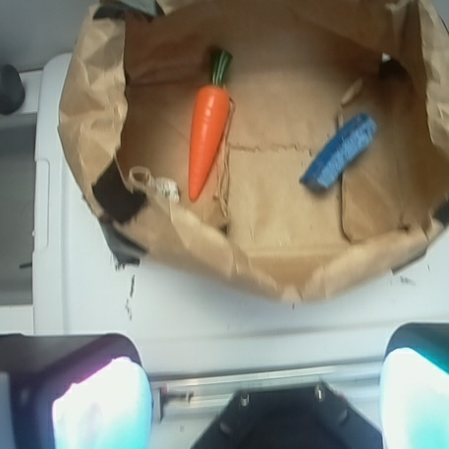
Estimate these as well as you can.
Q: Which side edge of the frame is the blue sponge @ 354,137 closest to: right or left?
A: right
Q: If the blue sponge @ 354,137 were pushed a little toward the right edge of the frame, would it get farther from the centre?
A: yes
